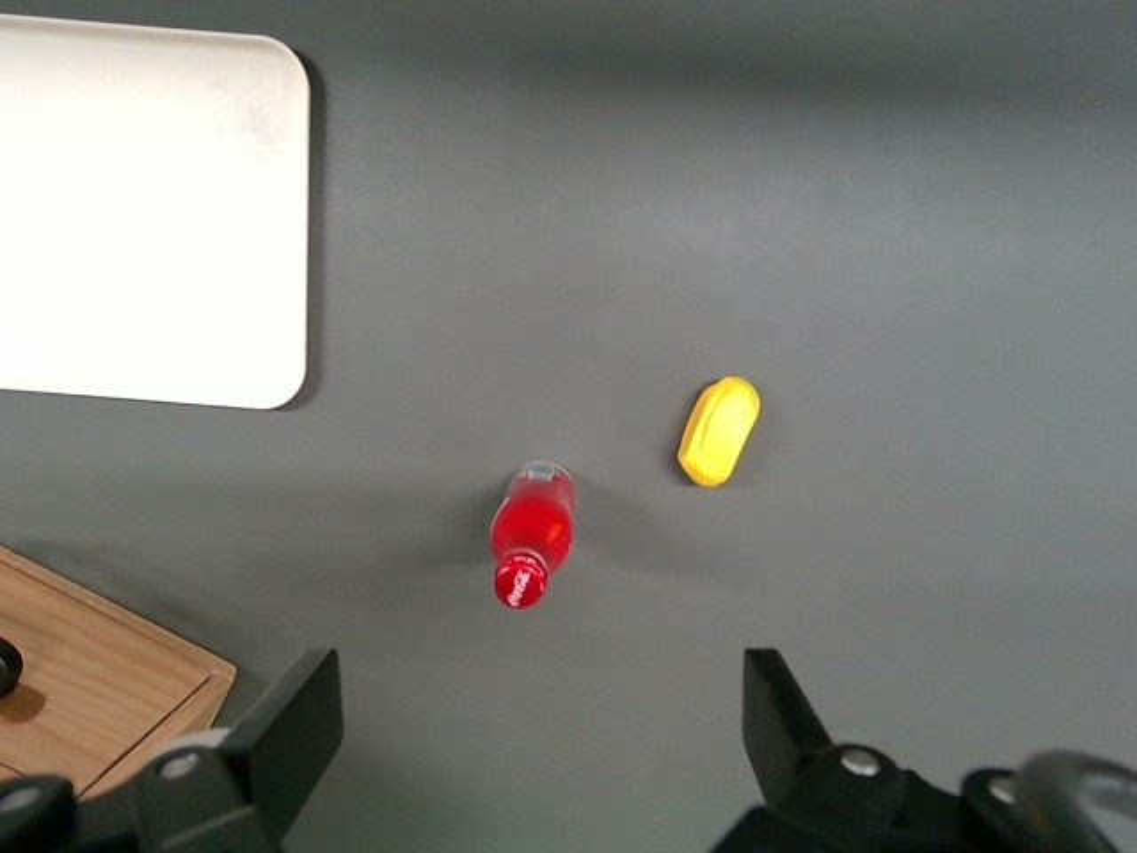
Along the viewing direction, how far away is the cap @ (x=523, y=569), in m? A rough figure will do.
0.36m
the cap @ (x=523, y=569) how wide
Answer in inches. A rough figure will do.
1in
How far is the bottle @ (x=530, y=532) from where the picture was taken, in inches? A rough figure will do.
16in
